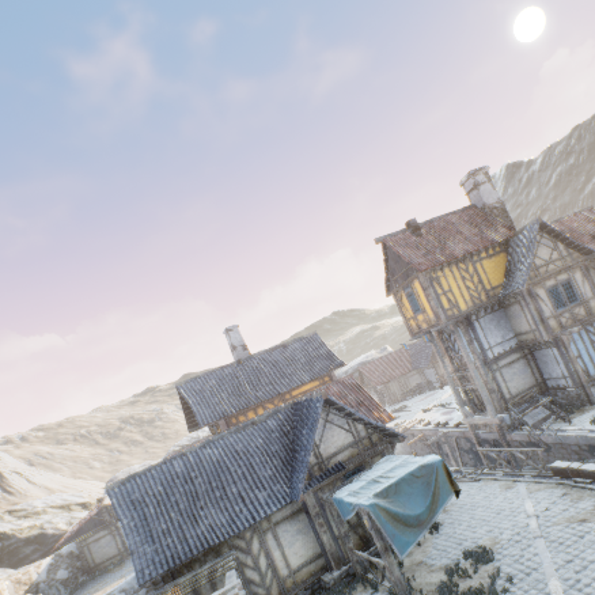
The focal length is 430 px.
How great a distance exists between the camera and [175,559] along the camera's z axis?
1296cm

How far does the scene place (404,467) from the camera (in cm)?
1392

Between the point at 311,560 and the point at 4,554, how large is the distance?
38.5m

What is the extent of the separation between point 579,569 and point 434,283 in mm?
15576

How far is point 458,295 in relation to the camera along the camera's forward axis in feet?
76.6

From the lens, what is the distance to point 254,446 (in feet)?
54.6

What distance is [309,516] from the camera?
585 inches

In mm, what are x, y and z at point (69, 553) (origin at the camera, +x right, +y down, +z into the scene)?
(-16465, 18724, 30791)

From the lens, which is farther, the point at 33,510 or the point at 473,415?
the point at 33,510

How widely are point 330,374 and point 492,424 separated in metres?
10.3

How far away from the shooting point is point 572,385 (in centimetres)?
2166

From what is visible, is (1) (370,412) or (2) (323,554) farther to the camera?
(1) (370,412)

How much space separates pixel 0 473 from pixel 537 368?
77.8m

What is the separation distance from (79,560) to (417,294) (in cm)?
3081

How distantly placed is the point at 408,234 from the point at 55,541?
41.6m

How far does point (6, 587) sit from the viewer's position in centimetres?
2656

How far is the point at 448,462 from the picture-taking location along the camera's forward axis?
2903 centimetres

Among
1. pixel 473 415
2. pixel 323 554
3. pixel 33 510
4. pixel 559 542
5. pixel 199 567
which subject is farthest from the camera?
pixel 33 510

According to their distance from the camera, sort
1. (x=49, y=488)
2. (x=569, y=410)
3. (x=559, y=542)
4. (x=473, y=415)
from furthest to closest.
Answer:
(x=49, y=488) → (x=473, y=415) → (x=569, y=410) → (x=559, y=542)

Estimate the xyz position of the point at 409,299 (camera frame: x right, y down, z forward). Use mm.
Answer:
(6656, 236, 25278)

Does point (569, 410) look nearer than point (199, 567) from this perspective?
No

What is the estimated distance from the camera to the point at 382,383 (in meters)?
51.9

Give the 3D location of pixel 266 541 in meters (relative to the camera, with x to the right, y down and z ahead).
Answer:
(-1.05, 8.54, 14.33)
